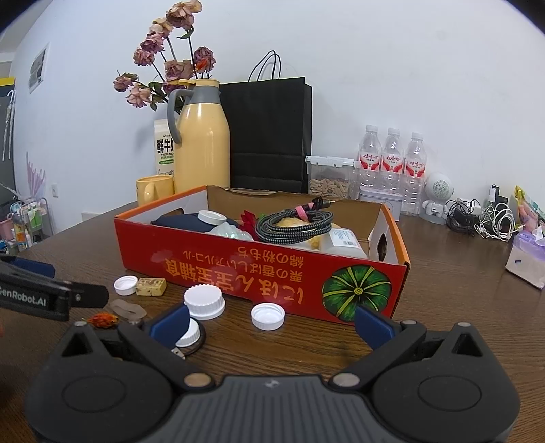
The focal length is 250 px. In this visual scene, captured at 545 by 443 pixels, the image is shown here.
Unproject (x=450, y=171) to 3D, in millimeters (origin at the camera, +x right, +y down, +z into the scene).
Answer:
(501, -212, 566)

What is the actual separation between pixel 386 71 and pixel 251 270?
2.191 ft

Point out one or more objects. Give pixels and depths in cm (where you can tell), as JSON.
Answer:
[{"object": "white cap", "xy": [267, 316], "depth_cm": 22.1}, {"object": "red cardboard box", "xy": [258, 269], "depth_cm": 22.6}, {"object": "ringed cap", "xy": [191, 335]}, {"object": "tissue pack", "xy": [527, 256]}]

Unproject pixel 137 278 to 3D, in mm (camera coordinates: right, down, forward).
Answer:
(-168, 40, 281)

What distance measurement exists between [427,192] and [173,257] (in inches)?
24.71

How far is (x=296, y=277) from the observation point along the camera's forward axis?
0.711 ft

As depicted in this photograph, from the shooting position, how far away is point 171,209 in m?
0.38

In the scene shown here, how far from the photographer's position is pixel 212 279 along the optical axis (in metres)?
0.25

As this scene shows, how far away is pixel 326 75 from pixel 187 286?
2.150 feet

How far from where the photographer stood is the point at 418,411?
0.04 m

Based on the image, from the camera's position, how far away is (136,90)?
20.51 inches

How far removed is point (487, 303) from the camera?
240mm

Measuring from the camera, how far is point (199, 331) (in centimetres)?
20.3

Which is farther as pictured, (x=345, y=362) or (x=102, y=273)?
(x=102, y=273)

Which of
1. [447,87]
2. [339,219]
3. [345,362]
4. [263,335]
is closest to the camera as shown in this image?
[345,362]

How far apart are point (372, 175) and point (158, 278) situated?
0.56 metres

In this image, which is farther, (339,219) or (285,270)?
(339,219)

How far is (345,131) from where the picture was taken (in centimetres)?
63.0
